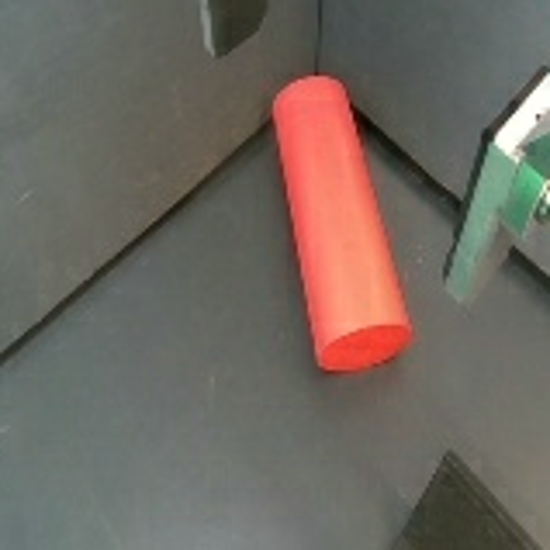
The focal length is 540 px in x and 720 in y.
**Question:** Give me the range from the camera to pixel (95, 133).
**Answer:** 33.1cm.

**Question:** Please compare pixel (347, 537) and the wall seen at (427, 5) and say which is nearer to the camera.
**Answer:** Pixel (347, 537).

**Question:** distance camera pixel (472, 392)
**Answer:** 29.8cm.

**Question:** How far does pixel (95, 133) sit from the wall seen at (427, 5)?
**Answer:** 22.6cm.

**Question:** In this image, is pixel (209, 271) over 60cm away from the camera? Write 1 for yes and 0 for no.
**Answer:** 0

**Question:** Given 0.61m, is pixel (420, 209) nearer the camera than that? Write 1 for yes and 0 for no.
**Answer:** 1

